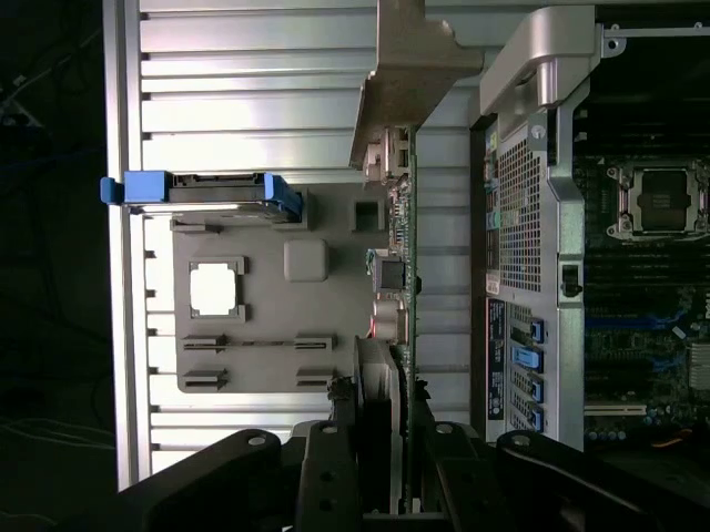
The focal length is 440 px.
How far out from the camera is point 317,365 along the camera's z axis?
0.435 meters

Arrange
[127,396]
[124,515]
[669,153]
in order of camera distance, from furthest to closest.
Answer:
[127,396], [669,153], [124,515]

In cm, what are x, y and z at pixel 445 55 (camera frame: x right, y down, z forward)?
(2.2, -5.1, 10.3)

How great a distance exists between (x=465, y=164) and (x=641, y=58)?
16.5 centimetres

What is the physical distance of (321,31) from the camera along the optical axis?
43.2 centimetres

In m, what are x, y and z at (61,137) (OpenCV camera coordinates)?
(-0.874, -0.400, 1.292)

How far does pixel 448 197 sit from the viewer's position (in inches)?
17.10

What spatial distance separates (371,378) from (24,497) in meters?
1.737

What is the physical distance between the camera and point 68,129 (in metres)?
1.290

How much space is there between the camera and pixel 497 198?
384 millimetres

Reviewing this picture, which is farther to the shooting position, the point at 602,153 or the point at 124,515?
the point at 602,153

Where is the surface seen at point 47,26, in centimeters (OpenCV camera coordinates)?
(-91.5, -73.4, 129.0)

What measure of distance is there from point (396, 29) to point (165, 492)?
111 millimetres

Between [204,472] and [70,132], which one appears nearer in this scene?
[204,472]

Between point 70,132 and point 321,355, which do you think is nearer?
point 321,355

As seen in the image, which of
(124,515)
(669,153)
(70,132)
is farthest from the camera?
(70,132)

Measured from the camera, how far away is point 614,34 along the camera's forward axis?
0.868 feet

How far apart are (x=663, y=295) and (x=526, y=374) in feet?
0.597

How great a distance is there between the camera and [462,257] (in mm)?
436

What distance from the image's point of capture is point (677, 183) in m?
0.409

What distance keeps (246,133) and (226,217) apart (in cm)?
12.5

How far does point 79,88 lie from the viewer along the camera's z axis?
1.287 metres

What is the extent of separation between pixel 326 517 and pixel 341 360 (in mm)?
368
